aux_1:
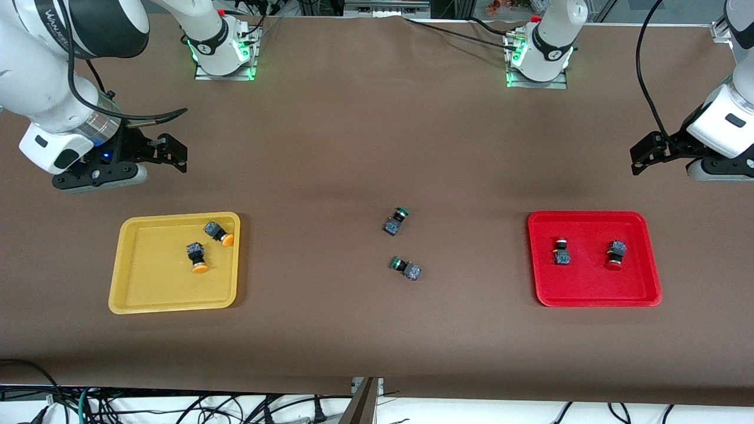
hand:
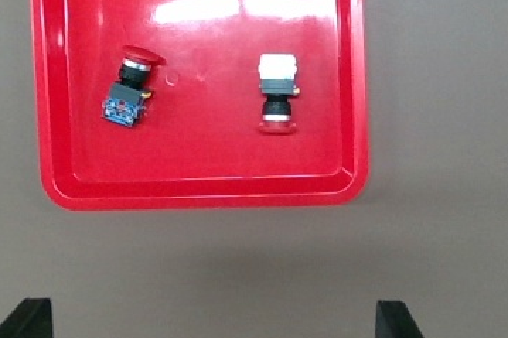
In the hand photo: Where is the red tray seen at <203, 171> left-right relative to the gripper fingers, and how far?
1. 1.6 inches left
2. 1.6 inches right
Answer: 1
